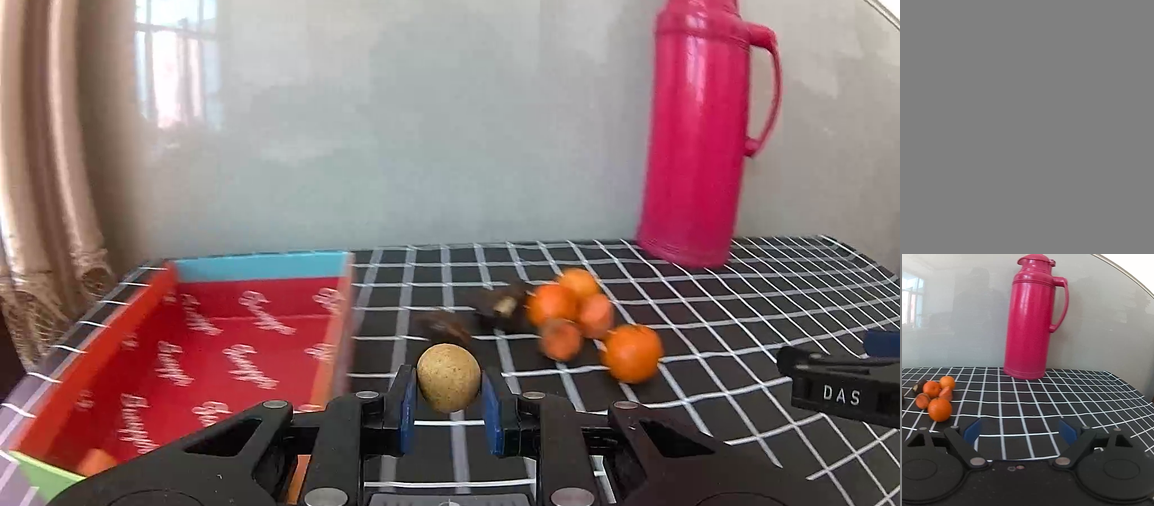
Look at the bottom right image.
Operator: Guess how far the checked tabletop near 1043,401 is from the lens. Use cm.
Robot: 31.6 cm
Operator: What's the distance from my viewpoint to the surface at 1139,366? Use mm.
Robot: 685 mm
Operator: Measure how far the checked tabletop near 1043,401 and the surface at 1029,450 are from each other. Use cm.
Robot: 14.3 cm
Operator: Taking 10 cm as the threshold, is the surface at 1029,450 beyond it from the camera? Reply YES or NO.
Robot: YES
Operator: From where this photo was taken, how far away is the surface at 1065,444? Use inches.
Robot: 8.0 in
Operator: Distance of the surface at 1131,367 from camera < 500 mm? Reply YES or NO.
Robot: NO
